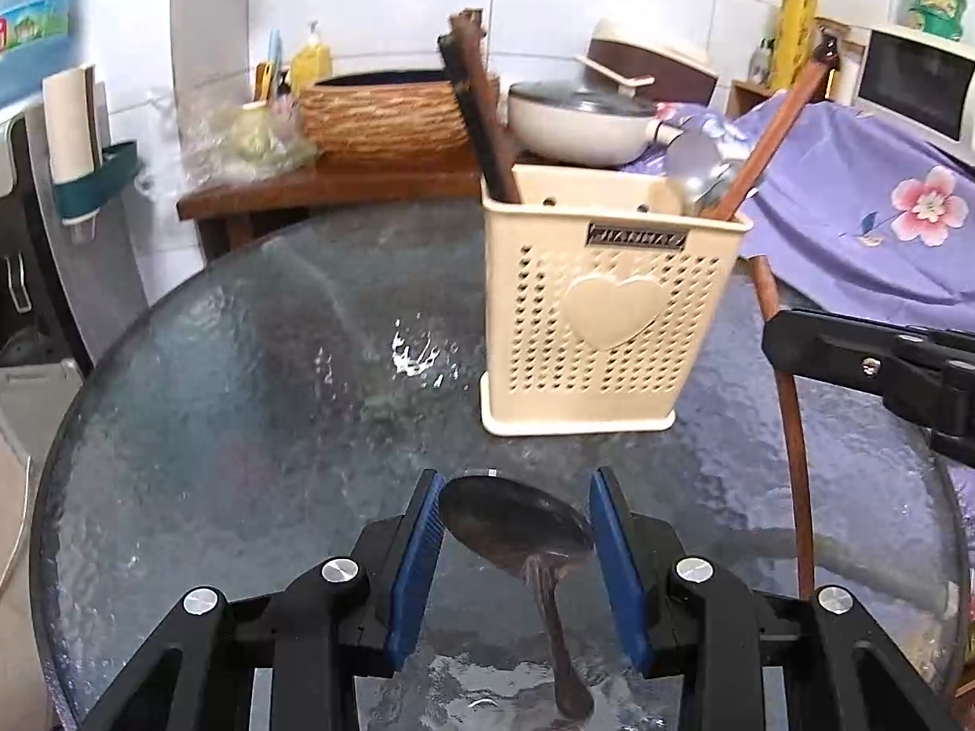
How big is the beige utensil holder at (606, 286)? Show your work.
Physical size ≈ 16.8 cm
Edges: (615, 431), (617, 174)
Size in the image = √((617 - 615)² + (431 - 174)²) = 257 px
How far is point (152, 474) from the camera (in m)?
0.249
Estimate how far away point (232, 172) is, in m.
0.687
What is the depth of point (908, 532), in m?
0.252
